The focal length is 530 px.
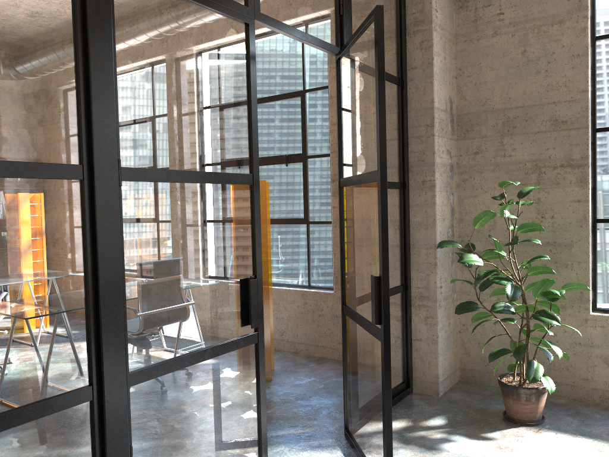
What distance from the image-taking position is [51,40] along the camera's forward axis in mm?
1702

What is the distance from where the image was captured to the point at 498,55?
3.92 metres

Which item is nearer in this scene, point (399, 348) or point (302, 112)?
point (399, 348)

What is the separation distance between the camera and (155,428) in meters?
2.04

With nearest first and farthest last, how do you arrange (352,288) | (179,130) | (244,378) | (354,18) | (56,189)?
(56,189), (179,130), (244,378), (352,288), (354,18)

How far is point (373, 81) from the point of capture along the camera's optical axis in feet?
8.16

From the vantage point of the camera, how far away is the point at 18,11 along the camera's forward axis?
162 centimetres

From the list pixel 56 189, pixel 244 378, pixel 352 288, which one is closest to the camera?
pixel 56 189

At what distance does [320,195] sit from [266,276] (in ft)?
3.53

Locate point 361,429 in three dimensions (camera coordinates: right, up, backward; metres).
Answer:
(0.31, -1.10, -2.90)

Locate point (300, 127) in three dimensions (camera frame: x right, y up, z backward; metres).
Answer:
(-0.04, 0.97, -5.07)

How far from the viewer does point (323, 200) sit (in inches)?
195

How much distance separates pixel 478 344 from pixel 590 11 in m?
2.51

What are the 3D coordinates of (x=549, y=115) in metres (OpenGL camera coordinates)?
(1.74, 0.80, -3.74)

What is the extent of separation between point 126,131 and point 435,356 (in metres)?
2.82

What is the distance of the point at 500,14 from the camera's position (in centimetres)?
390

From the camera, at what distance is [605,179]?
3.62m

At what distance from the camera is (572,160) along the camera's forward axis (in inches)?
145

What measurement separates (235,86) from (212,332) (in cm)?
111

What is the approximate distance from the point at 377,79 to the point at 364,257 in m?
0.89

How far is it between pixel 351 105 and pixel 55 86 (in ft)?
5.21

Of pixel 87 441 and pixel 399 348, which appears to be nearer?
pixel 87 441

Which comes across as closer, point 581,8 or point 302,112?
point 581,8
